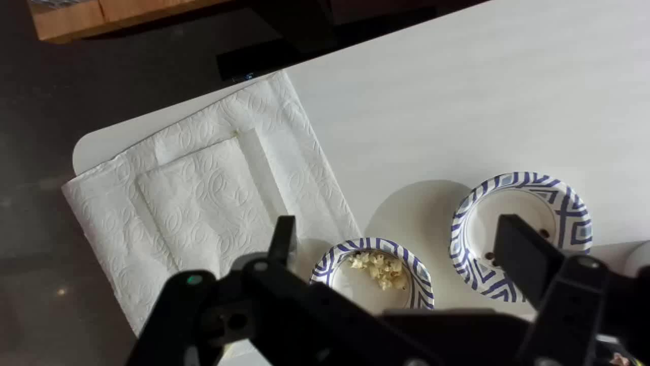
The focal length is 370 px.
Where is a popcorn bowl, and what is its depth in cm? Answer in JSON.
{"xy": [351, 281], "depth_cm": 48.1}
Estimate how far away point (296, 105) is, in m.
0.45
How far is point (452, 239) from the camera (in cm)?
41.3
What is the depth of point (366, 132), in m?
0.45
